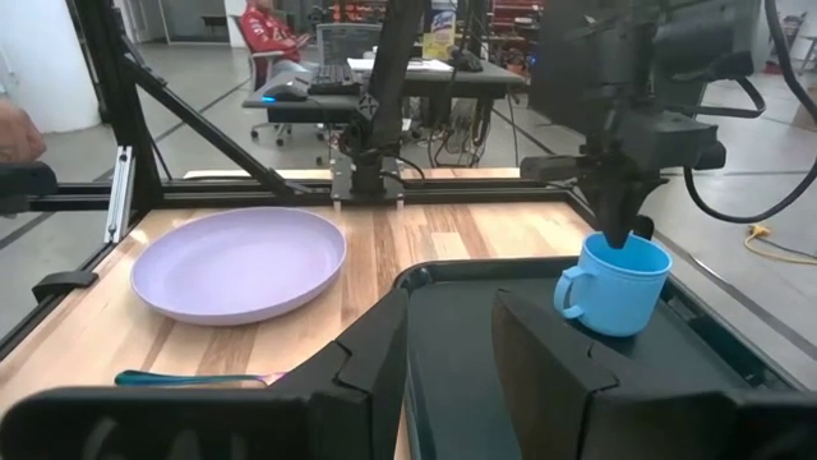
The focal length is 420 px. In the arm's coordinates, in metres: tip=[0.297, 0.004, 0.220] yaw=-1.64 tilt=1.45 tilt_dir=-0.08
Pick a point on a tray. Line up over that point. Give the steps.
Tray: at (461, 428)
Going straight down, the gripper lands: below the image
Offset right in the image ≈ 0.047 m
Offset up in the image ≈ 0.141 m
Image right, in the arm's axes = (cos(yaw), sin(yaw)) = (cos(-1.64), sin(-1.64)) = (-0.069, -0.998)
Image up, in the arm's axes = (-sin(yaw), cos(yaw)) = (0.998, -0.069)
Move = offset right * image right + offset up * image up = 0.047 * (-0.069, -0.998) + 0.141 * (0.998, -0.069) = (0.137, -0.057) m
New position = tip + move = (0.297, 0.004) + (0.137, -0.057) = (0.434, -0.053) m
Distance to move = sqrt(0.137^2 + (-0.057)^2) = 0.148 m
Lined up to begin with (within 0.02 m)? 0.148 >= 0.02, so no
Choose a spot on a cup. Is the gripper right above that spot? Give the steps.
Cup: at (608, 288)
Going straight down, the gripper lands: below the image
Offset right in the image ≈ 0.201 m
Offset up in the image ≈ 0.257 m
Image right, in the arm's axes = (cos(yaw), sin(yaw)) = (cos(-1.64), sin(-1.64)) = (-0.069, -0.998)
Image up, in the arm's axes = (-sin(yaw), cos(yaw)) = (0.998, -0.069)
Move = offset right * image right + offset up * image up = 0.201 * (-0.069, -0.998) + 0.257 * (0.998, -0.069) = (0.243, -0.218) m
New position = tip + move = (0.297, 0.004) + (0.243, -0.218) = (0.540, -0.214) m
Distance to move = sqrt(0.243^2 + (-0.218)^2) = 0.326 m
Lined up (within 0.02 m)? 0.326 >= 0.02, so no
